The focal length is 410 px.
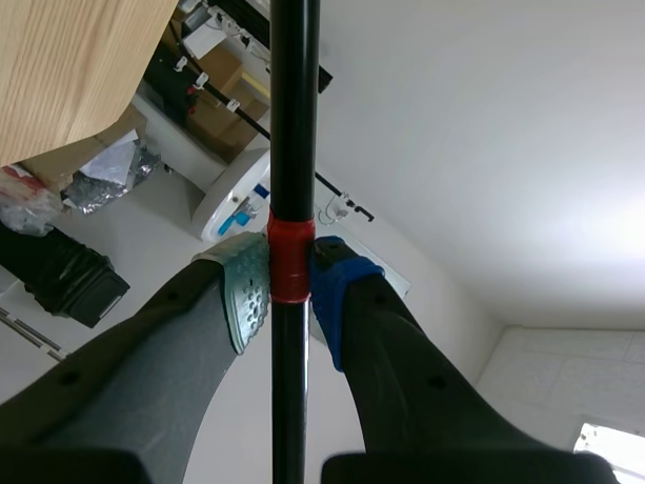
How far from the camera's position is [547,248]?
179.3 centimetres

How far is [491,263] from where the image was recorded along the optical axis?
2.17 meters

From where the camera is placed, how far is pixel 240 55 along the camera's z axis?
2.02 metres

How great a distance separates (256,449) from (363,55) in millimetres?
2038

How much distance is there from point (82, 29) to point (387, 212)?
7.223ft

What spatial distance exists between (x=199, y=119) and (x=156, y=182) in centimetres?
46.0

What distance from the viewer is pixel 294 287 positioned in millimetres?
123

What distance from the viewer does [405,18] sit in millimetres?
1321

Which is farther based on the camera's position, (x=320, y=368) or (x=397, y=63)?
(x=320, y=368)

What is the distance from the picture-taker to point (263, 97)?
7.265 feet

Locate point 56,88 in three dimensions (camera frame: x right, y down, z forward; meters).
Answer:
(-0.202, -0.116, 0.309)

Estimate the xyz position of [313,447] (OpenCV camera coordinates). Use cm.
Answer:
(-5.3, 115.6, 231.2)

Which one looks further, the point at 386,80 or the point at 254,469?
the point at 254,469

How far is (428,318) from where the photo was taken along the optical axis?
99.47 inches

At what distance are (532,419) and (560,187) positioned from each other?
119.8 centimetres

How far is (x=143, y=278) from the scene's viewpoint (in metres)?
2.23

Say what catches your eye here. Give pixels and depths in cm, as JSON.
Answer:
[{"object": "rod", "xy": [290, 115], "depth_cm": 10.6}, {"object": "wall", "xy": [489, 124], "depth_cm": 145.0}]

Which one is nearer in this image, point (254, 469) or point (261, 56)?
point (261, 56)
